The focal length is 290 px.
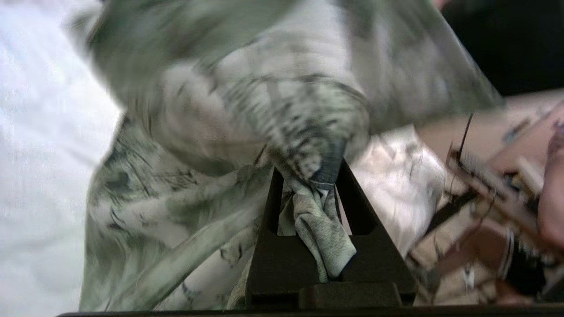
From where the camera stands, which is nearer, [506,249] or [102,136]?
[102,136]

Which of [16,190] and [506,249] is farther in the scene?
[506,249]

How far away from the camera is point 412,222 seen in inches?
39.38

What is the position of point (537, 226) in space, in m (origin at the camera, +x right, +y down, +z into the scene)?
(0.937, 0.230, 1.040)

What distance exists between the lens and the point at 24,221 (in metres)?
0.357

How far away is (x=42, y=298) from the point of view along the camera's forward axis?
30.4 centimetres

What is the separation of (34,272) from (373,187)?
91.8 cm

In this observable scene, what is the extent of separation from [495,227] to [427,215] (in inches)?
20.27

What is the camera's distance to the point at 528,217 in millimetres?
1067

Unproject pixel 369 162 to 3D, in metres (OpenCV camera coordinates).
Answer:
(0.321, -0.004, 1.054)

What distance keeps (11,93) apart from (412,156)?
4.734ft

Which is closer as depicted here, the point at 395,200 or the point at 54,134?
the point at 54,134

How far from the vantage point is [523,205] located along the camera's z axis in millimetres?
1161

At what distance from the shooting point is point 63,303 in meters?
0.313

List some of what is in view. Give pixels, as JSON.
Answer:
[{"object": "shirt", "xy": [323, 228]}]

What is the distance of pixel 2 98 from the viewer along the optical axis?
0.464 metres

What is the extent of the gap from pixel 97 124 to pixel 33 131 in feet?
0.311

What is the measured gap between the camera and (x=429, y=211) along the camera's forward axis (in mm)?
1139
